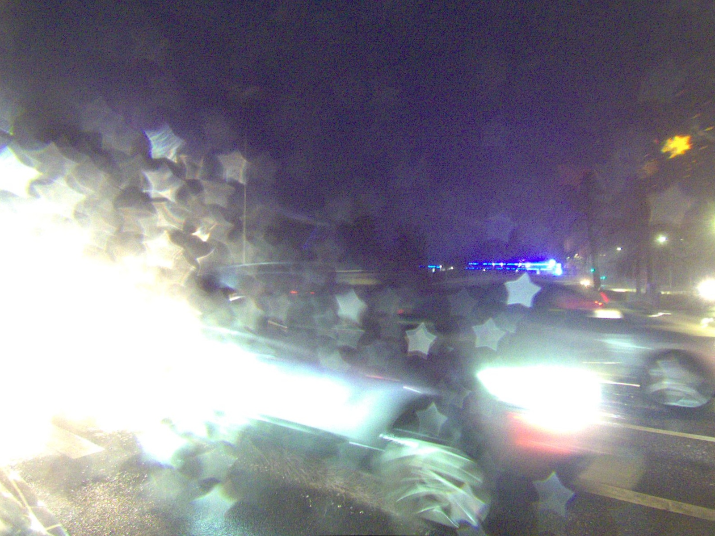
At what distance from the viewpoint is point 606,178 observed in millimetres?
29610

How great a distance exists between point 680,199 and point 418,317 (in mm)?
39076

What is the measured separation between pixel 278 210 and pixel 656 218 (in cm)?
3624

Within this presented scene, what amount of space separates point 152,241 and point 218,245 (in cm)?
1088

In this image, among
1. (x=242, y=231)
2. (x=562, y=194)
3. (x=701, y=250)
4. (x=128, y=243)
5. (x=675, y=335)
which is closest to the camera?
(x=675, y=335)

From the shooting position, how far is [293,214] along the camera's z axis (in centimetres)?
5113

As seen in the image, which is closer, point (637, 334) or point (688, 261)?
point (637, 334)

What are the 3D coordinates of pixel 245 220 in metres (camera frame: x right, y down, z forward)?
(-4.99, -2.05, 19.91)

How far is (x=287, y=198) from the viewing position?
167 feet

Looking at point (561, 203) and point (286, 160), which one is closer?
point (286, 160)

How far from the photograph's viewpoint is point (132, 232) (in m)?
60.8

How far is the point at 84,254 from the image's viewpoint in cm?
6543

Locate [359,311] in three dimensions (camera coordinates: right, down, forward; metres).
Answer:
(0.02, 0.40, 4.22)

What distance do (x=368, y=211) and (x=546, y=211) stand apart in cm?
1866

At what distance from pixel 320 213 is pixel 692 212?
3261cm

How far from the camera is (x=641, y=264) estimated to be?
109 ft

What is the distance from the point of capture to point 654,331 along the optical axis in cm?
475

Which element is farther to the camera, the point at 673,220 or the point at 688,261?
the point at 673,220

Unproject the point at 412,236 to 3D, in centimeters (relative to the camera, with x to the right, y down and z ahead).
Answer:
(513, -288, 4183)

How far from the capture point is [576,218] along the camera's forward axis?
32.6 metres

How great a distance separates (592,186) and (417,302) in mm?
30479

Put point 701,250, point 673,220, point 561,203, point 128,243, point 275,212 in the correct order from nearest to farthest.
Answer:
point 561,203 < point 701,250 < point 673,220 < point 275,212 < point 128,243

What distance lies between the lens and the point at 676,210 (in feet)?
111
